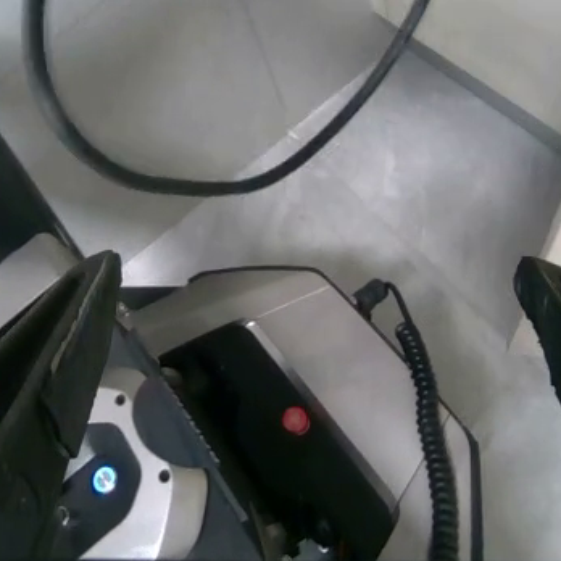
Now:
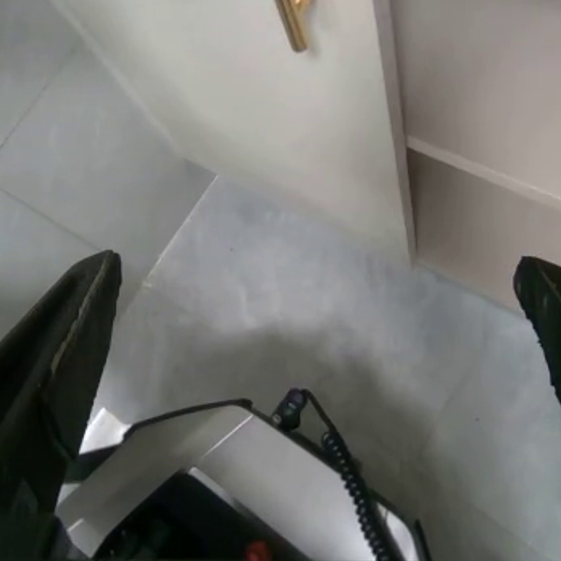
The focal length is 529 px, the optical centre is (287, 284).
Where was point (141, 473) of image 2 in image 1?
[196, 315]
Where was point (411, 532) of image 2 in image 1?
[469, 444]
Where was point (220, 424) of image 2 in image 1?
[291, 287]
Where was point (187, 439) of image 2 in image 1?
[253, 294]
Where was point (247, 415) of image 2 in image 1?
[323, 284]
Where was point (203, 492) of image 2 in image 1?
[256, 348]
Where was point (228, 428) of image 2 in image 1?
[299, 292]
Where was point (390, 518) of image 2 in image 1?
[452, 425]
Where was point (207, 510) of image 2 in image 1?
[253, 368]
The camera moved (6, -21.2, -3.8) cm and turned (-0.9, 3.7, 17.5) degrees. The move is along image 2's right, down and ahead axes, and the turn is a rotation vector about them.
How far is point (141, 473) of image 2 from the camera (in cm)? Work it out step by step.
In image 1: (196, 315)
Lens distortion: small
With the camera's turn undone = (196, 315) rotated by (0.9, -3.7, -17.5) degrees = (174, 339)
Parallax in y = 339 − 473 = -134 px
Pixels from centre = 339 − 284 = 55 px
Depth = (focal length × move down − pixels from centre × move ahead) ÷ parallax = (529 × (-21.2) − 55 × (-3.8)) ÷ (-134) = (-11214.8 − (-209)) ÷ (-134) = -11005.8 ÷ (-134) = 82.1 cm
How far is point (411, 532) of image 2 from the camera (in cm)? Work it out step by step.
In image 1: (469, 444)
Lens distortion: small
With the camera's turn undone = (469, 444) rotated by (0.9, -3.7, -17.5) degrees = (469, 376)
Parallax in y = 376 − 532 = -156 px
Pixels from centre = 376 − 284 = 92 px
Depth = (focal length × move down − pixels from centre × move ahead) ÷ parallax = (529 × (-21.2) − 92 × (-3.8)) ÷ (-156) = (-11214.8 − (-349.6)) ÷ (-156) = -10865.2 ÷ (-156) = 69.6 cm
